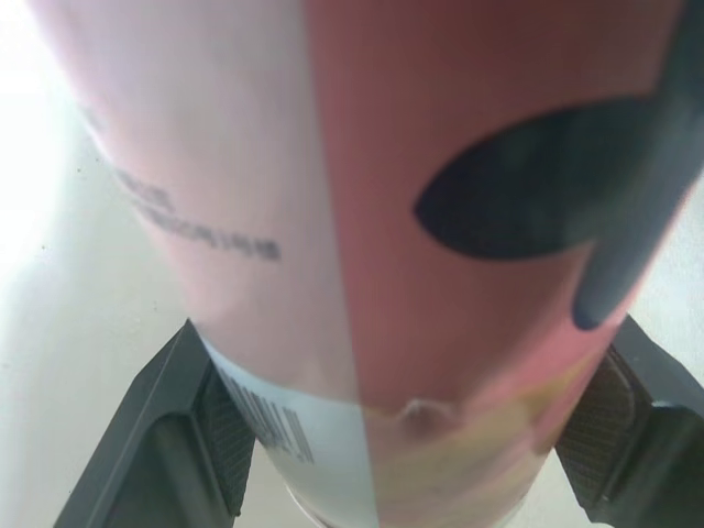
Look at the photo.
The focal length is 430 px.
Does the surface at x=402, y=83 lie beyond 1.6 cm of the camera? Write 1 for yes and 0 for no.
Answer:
1
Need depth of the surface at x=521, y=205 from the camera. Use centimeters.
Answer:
Looks like 4.4 cm.
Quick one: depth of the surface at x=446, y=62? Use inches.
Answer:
I'd say 1.4 in.
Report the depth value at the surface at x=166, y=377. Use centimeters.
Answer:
I'd estimate 6.2 cm.
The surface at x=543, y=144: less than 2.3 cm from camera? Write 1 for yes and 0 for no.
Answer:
0
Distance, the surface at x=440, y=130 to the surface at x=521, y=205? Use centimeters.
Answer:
About 1.3 cm.
